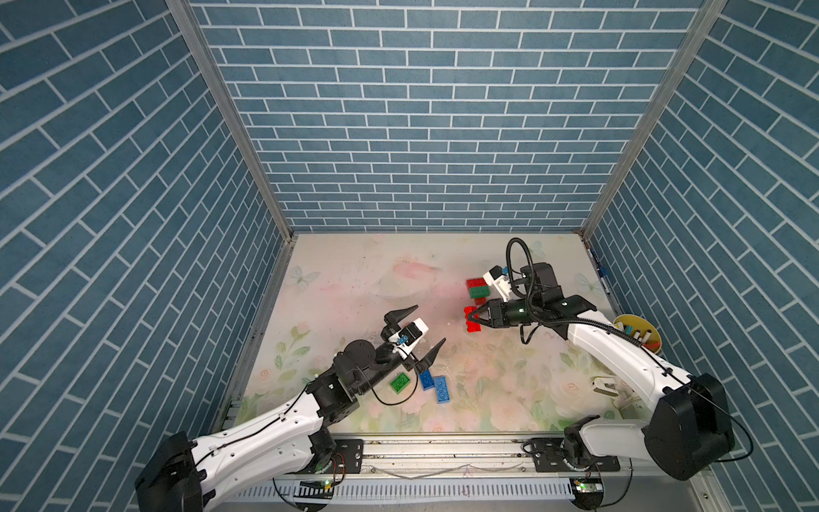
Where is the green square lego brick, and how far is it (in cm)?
(399, 384), 85.2 cm
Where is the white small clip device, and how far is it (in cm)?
(601, 384), 84.4 cm
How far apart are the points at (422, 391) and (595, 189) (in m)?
0.91
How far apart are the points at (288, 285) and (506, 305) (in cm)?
74.9
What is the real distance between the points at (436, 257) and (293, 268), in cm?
51.8
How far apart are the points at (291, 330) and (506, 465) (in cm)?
69.8
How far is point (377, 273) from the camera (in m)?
1.12
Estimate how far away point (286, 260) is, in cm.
117.4
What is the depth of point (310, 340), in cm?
95.8
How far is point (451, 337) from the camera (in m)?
0.97
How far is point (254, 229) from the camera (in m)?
1.05
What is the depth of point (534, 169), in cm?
105.4
